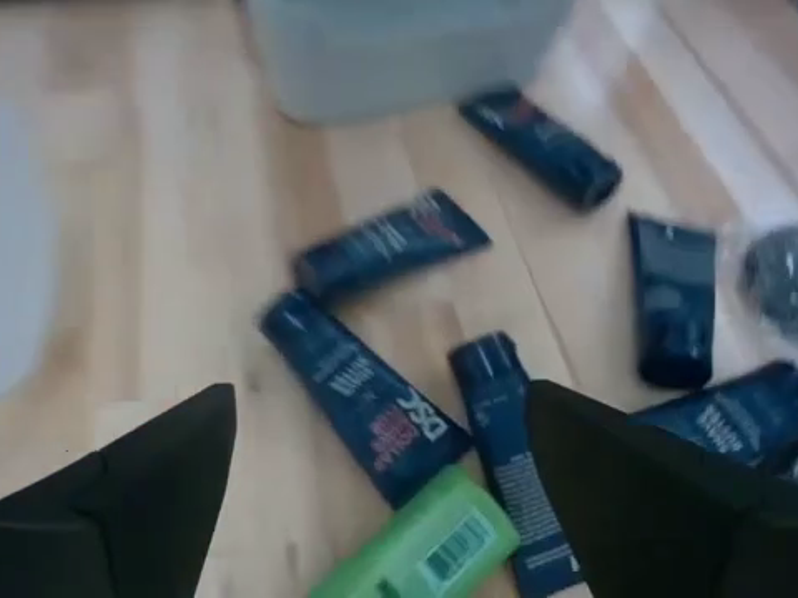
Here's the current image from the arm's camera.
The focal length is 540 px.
TCP line-up move for the green bottle located at 446,540 (m; use signs: + is right and down) ... +0.028, +0.089
forward fingertip travel left to the green bottle located at 446,540 (m) ... 0.055
